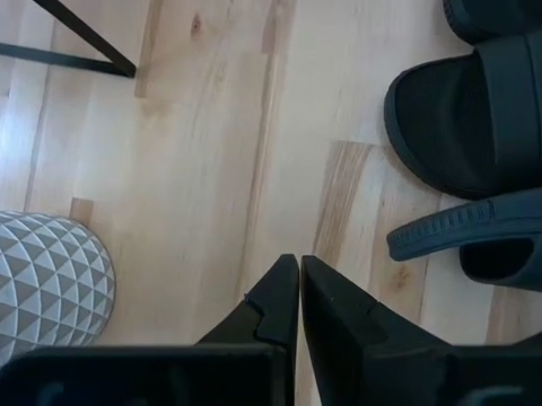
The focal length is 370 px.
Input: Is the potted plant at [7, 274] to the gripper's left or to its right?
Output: left
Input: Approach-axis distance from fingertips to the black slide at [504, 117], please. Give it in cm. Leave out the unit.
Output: 12.6
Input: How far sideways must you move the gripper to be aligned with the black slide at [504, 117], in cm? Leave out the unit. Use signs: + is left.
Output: -13.2
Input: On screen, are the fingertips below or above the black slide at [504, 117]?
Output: below
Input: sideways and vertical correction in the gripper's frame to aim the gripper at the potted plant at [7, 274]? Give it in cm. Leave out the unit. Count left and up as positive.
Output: [16.0, -5.3]
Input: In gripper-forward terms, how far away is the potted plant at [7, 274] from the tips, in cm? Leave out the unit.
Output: 8.7
